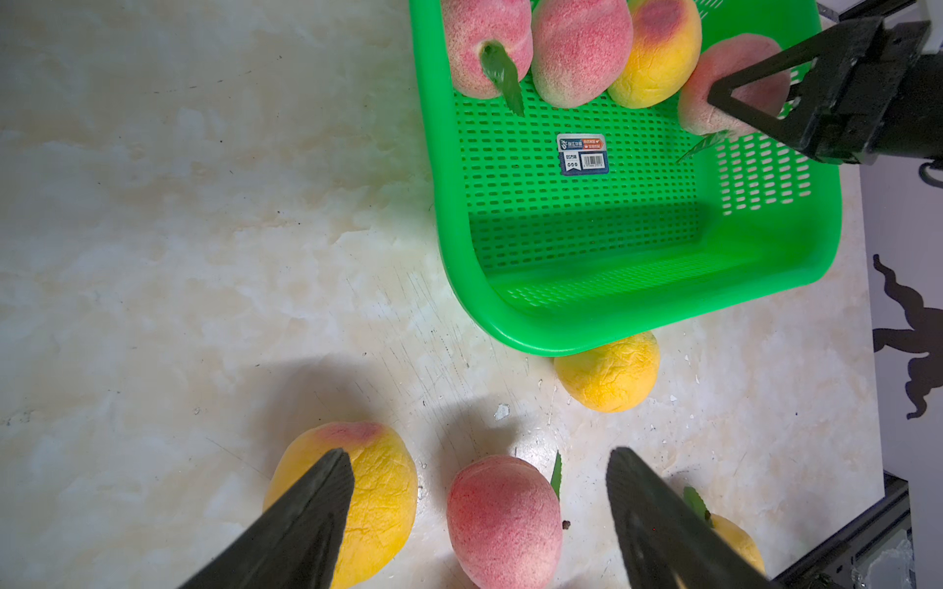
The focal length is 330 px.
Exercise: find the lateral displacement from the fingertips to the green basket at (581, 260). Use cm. About 9.3 cm right, I think.
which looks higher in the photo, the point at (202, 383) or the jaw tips The point at (202, 383) is higher in the photo.
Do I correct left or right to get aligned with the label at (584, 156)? Right, judging by the image.
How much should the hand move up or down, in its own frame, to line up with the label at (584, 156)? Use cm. It's 5.1 cm up in the gripper's frame.
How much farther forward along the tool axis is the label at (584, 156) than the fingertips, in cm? Around 24.6 cm to go.
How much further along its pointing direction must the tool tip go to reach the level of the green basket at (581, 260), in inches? Estimated 7.9 in.
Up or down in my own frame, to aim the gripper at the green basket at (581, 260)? Go down.
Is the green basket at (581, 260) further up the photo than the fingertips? Yes.
